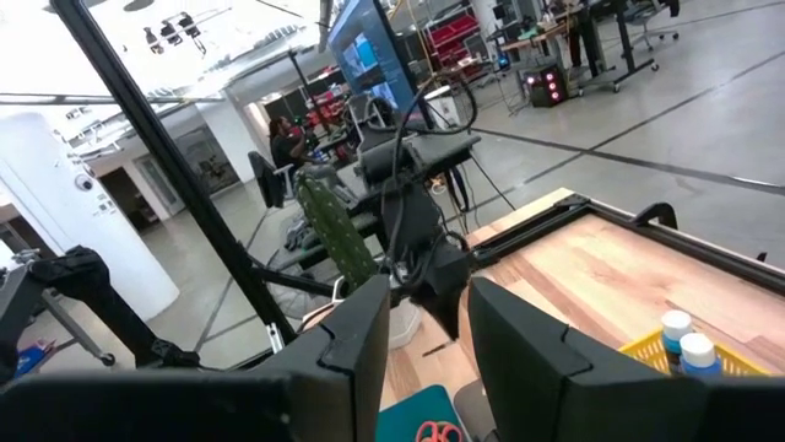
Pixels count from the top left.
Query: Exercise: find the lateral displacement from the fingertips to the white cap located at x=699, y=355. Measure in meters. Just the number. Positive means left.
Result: -0.30
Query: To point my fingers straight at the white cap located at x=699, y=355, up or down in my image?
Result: down
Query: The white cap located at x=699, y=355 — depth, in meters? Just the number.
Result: 0.39
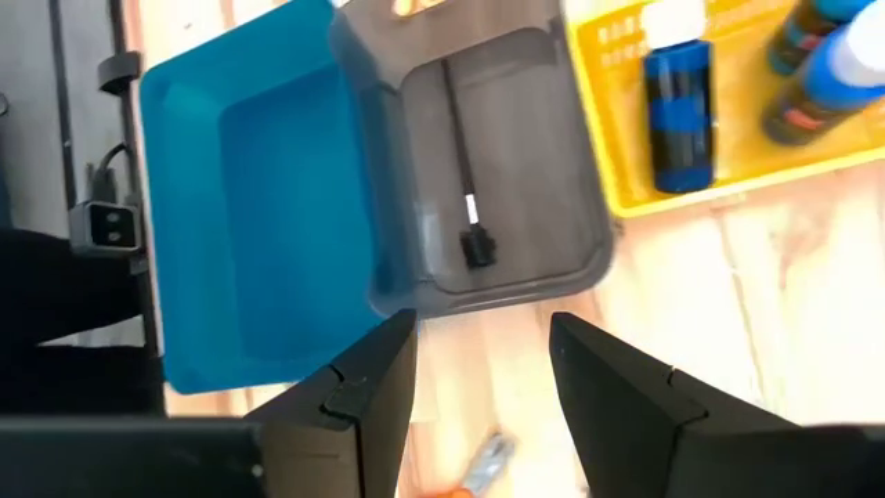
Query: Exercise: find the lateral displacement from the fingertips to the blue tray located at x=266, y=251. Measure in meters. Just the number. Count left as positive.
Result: +0.16
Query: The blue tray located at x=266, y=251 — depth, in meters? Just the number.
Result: 0.39
